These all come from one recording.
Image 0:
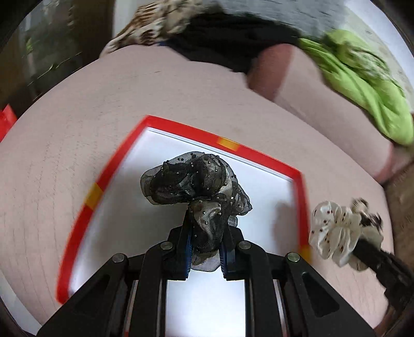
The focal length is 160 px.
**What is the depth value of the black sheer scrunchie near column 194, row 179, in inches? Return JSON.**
{"result_in": 3.7}

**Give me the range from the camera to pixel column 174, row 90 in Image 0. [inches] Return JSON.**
{"result_in": 12.2}

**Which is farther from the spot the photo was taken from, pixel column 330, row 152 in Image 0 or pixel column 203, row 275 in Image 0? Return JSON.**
{"result": "pixel column 330, row 152 in Image 0"}

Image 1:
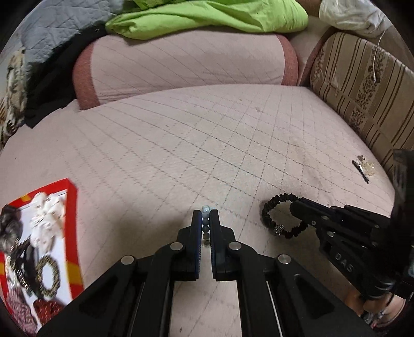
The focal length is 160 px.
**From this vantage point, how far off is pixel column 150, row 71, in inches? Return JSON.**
{"result_in": 14.0}

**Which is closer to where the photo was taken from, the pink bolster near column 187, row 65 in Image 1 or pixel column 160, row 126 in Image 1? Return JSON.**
{"result": "pixel column 160, row 126 in Image 1"}

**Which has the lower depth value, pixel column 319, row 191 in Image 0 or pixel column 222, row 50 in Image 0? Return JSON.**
{"result": "pixel column 319, row 191 in Image 0"}

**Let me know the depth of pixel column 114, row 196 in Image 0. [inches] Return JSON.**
{"result_in": 6.3}

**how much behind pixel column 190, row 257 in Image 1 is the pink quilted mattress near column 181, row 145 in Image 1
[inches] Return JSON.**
{"result_in": 7.0}

